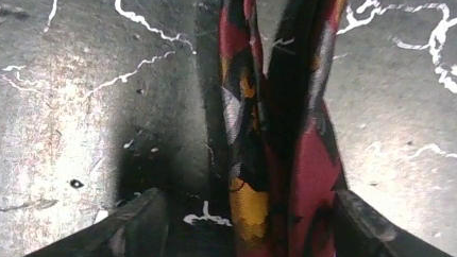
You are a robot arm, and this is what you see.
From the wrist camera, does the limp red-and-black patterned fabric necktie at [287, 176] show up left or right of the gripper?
In this image, the limp red-and-black patterned fabric necktie at [287, 176] sits on the gripper's right.
